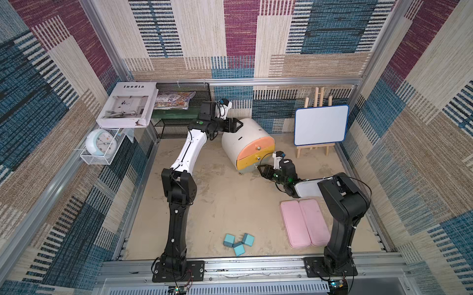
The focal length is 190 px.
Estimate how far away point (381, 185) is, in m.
0.878
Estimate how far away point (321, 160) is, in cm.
110.0
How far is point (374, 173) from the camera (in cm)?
92.7
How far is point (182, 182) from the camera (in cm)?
58.2
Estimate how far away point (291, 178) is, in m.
0.797
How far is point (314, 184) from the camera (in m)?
0.628
